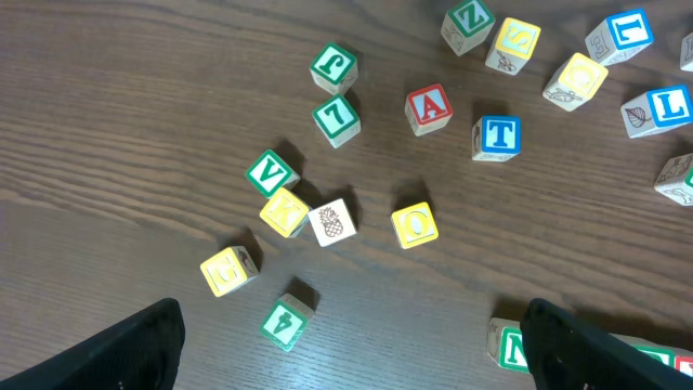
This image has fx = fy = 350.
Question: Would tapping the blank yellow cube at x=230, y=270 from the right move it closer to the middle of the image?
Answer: no

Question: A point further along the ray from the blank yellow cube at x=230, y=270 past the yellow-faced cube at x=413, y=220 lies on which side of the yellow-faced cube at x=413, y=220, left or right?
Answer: right

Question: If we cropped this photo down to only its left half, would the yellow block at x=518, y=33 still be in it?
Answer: no

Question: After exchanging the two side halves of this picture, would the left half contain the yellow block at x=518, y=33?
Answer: yes

